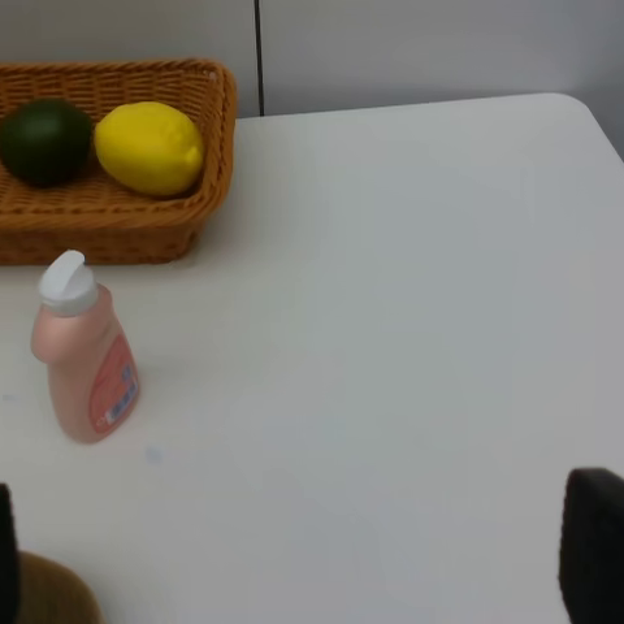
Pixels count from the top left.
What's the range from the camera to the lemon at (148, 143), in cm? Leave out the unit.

56.0

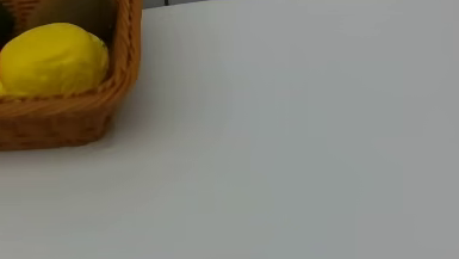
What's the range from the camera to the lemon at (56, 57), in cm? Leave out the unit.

52.1

